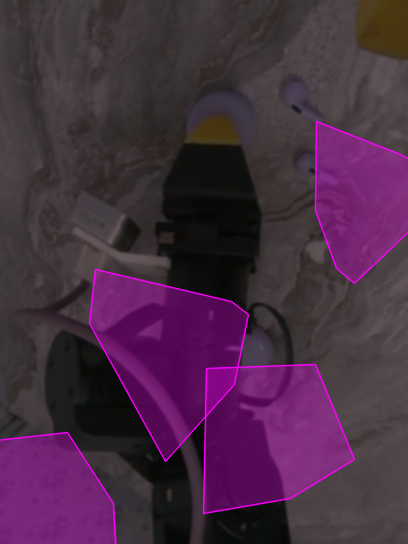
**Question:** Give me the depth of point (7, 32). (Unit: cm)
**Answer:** 46.9 cm

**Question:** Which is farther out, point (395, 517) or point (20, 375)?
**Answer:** Point (20, 375)

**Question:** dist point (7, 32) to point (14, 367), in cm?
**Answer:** 48.4 cm

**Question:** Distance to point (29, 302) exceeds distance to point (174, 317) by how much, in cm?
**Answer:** 35.3 cm

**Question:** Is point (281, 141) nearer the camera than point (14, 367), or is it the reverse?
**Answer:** Point (281, 141)

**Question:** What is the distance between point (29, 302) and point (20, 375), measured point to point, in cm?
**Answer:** 17.7 cm

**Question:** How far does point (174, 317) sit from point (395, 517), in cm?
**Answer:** 37.1 cm

